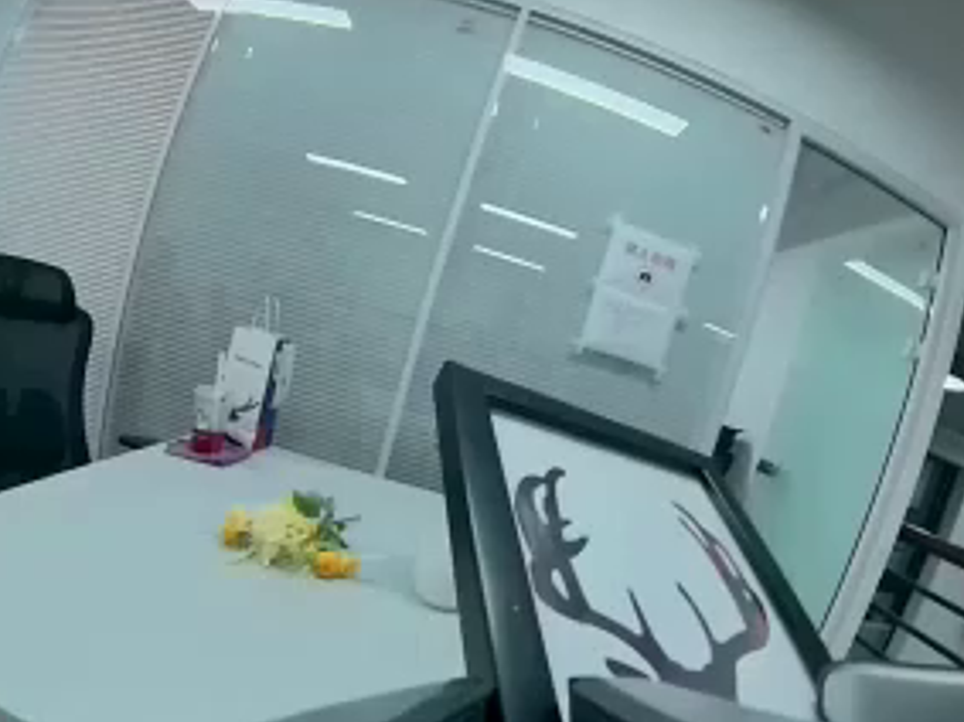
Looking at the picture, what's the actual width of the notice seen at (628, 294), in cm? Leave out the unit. 34.4
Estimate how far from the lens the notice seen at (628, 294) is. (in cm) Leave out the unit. 174.4
